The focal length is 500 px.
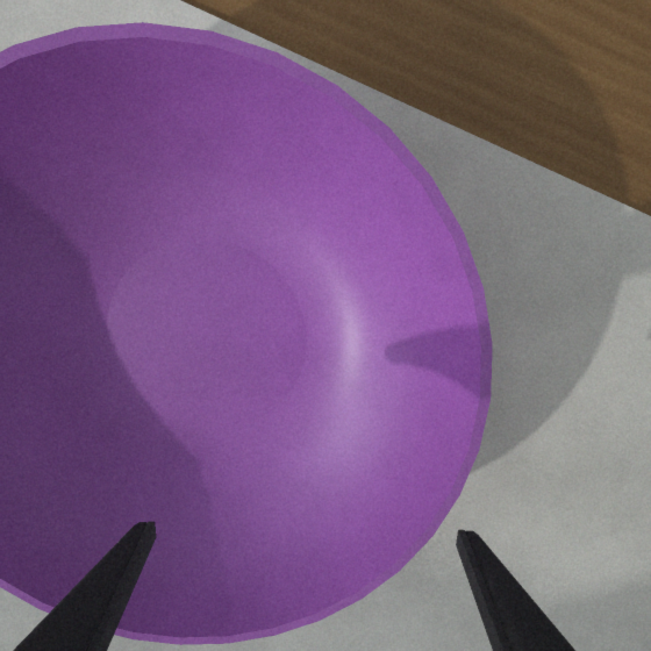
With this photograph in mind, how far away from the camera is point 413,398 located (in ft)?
0.537

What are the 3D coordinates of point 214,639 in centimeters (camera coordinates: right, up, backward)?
(-3.6, -10.1, -16.1)

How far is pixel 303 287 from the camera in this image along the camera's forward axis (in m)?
0.176

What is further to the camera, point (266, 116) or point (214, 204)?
point (214, 204)

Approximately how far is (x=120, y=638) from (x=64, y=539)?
86 millimetres

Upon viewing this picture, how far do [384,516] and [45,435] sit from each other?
123 mm

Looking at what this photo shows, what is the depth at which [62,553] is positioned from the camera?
6.69 inches

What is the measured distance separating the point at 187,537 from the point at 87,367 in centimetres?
7.3

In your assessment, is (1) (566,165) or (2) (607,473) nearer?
(1) (566,165)

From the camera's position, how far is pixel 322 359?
0.183 meters

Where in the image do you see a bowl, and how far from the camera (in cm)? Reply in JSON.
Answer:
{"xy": [222, 334], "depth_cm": 18.2}

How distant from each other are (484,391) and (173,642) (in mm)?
128

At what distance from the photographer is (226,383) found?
0.187 m

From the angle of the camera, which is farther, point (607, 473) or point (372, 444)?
point (607, 473)

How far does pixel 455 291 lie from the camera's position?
13.7cm

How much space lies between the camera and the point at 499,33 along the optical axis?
0.160 meters

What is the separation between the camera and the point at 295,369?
18.5cm

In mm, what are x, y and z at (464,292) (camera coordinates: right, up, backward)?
(37, 9, -133)
